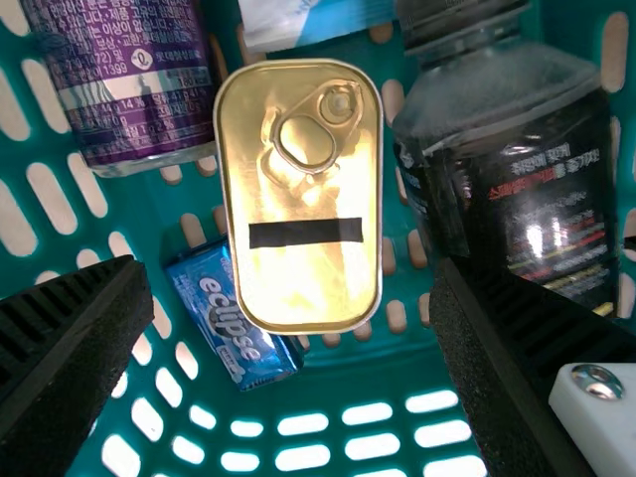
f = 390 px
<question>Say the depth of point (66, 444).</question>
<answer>7.7 cm from the camera.</answer>
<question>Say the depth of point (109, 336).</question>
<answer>9.3 cm from the camera.</answer>
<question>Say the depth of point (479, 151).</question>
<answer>12.3 cm from the camera.</answer>
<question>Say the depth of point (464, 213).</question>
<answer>13.1 cm from the camera.</answer>
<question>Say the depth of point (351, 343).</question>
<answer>22.2 cm from the camera.</answer>
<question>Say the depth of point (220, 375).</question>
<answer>21.0 cm from the camera.</answer>
